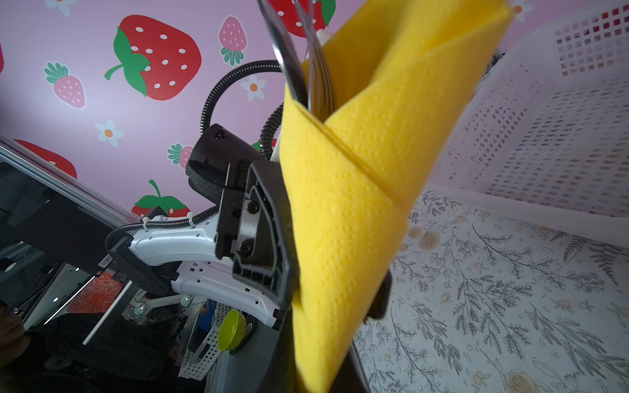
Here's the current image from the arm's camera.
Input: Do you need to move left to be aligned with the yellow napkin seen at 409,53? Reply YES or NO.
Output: NO
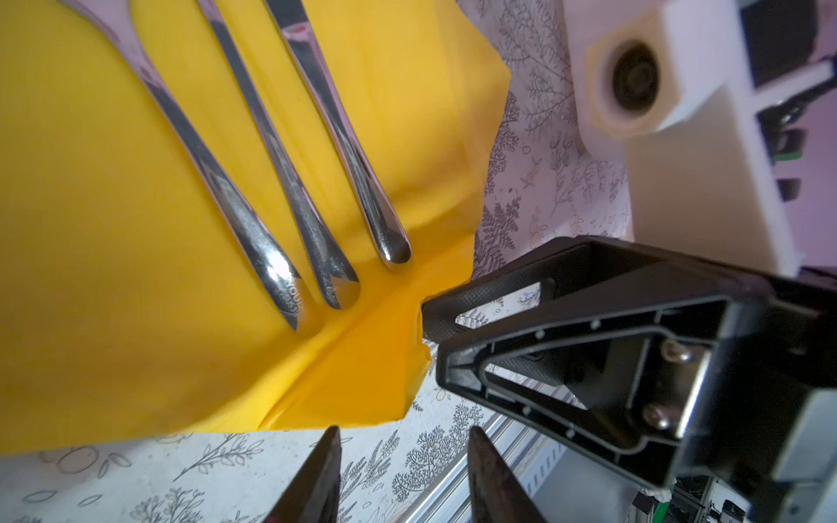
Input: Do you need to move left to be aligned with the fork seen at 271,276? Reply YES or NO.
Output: YES
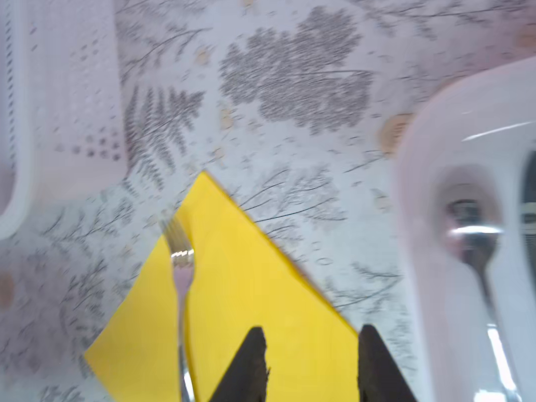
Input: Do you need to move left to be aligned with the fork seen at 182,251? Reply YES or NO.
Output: YES
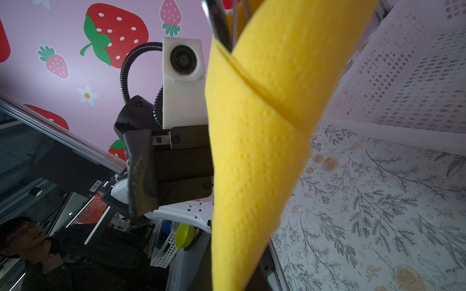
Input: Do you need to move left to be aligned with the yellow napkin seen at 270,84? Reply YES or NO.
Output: NO
